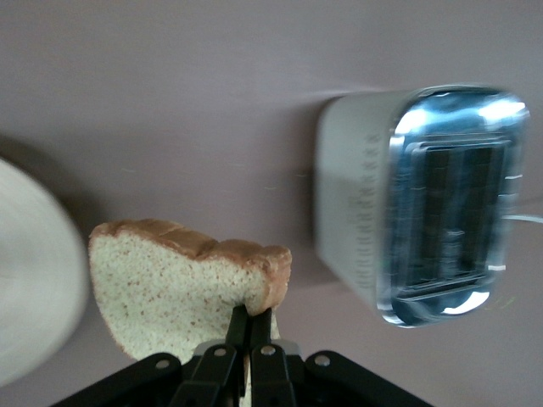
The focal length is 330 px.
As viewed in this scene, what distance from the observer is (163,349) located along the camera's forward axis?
183 millimetres

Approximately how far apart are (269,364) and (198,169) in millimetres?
331

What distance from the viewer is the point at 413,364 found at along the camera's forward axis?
635mm

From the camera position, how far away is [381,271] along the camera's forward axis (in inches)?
12.55

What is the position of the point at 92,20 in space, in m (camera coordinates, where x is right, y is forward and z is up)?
(-0.188, 0.339, 0.192)

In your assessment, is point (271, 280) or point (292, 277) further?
point (292, 277)

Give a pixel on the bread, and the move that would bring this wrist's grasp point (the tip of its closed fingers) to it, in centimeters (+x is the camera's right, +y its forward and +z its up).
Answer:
(175, 280), offset (-3.8, 0.0, 2.2)

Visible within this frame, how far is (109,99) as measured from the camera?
362mm

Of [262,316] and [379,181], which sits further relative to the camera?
[379,181]

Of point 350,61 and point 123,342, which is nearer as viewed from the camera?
point 123,342

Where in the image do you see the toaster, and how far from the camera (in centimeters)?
(424,204), 31.5 centimeters

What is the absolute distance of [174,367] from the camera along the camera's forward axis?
108mm

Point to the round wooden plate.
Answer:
(30, 280)

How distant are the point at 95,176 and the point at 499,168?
0.44 meters

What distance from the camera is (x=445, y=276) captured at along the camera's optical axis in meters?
0.35

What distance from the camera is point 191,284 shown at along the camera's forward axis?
0.16m

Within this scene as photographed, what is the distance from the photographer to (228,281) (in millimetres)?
151

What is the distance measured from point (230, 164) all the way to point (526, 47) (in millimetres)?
500

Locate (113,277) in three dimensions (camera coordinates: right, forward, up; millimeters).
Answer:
(-89, 181, -40)

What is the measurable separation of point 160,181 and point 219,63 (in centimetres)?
15.8
